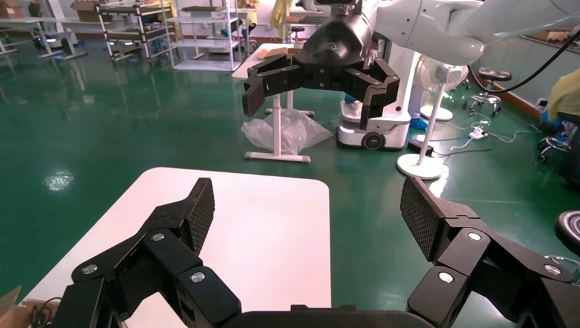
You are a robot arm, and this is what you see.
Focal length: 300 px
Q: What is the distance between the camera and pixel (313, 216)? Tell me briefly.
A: Pixel (313, 216) lies at roughly 781 millimetres from the camera.
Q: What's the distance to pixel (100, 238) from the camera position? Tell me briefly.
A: Looking through the camera, pixel (100, 238) is about 703 millimetres away.
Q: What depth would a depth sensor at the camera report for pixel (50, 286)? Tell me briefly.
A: The estimated depth of pixel (50, 286) from the camera is 593 millimetres.
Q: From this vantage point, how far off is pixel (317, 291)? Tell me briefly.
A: Pixel (317, 291) sits 595 millimetres from the camera.
